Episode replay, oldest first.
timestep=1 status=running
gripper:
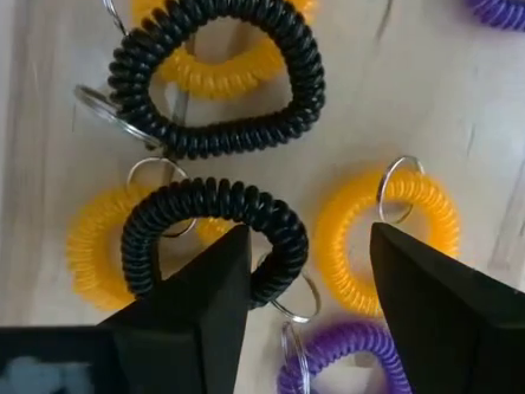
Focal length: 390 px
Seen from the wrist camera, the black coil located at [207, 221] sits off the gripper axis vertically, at 0.4 centimetres up.
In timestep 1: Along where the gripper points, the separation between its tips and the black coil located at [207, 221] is 0.5 centimetres.
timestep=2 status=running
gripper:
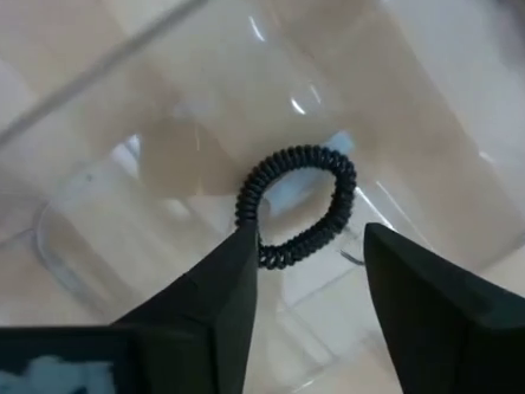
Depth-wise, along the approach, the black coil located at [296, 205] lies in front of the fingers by 6.9 centimetres.
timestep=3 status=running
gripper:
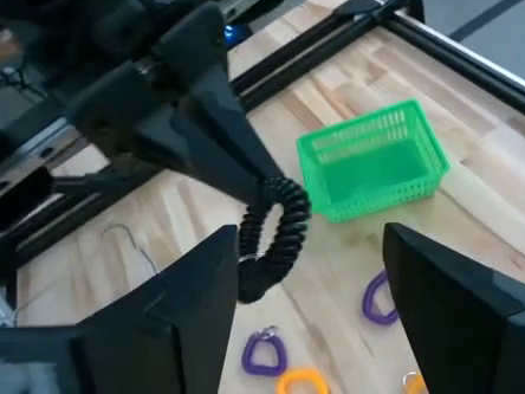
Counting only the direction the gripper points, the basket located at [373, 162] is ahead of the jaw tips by 37.1 centimetres.
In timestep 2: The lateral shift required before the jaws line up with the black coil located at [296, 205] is 0.4 centimetres left.
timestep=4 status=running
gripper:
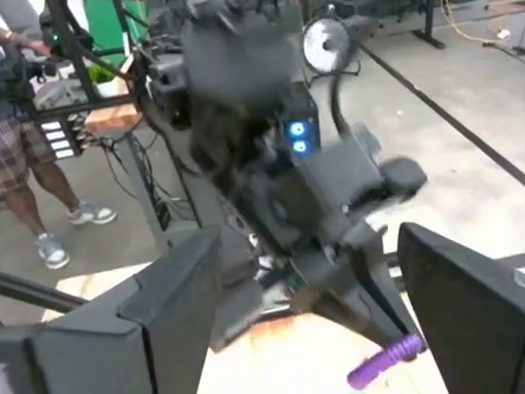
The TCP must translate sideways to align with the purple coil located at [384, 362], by 4.5 centimetres right.
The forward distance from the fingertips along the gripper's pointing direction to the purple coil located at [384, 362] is 6.1 centimetres.
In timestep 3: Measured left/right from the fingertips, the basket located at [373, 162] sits 10.5 centimetres right.
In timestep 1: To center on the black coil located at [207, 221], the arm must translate left.
